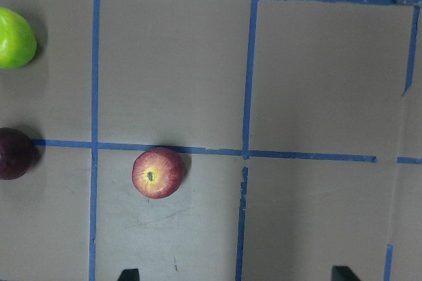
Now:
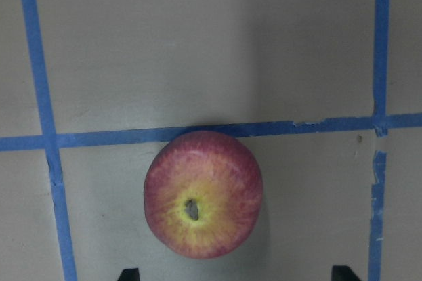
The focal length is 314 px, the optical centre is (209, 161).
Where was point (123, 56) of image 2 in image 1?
[132, 111]
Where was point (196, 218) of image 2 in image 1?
[151, 179]
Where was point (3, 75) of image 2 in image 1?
[79, 114]
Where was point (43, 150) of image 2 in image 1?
[90, 149]
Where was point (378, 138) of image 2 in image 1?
[244, 160]
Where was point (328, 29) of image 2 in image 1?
[222, 109]
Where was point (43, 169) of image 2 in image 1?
[89, 157]
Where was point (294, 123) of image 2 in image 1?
[206, 149]
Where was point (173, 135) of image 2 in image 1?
[149, 148]
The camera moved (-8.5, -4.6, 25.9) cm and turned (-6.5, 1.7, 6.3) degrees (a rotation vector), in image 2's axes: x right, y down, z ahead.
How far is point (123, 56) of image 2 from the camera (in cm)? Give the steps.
Match in image 1: (132, 111)
Lens distortion: small
Without the rotation = (132, 111) rotated by (6.5, -1.7, -6.3) degrees = (113, 83)
Shift in y = 83 − 56 = 27 px
Pixels from centre = 83 − 161 = -78 px
Depth = (focal length × move down − pixels from centre × move ahead) / shift = (314 × (-4.6) − (-78) × 25.9) / 27 = (-1444.4 − (-2020.2)) / 27 = 575.8 / 27 = 21.3 cm
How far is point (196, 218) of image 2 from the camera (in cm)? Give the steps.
Match in image 1: (151, 179)
Lens distortion: small
Without the rotation = (151, 179) rotated by (6.5, -1.7, -6.3) degrees = (142, 150)
Shift in y = 150 − 218 = -68 px
Pixels from centre = 150 − 161 = -11 px
Depth = (focal length × move down − pixels from centre × move ahead) / shift = (314 × (-4.6) − (-11) × 25.9) / (-68) = (-1444.4 − (-284.9)) / (-68) = -1159.5 / (-68) = 17.1 cm
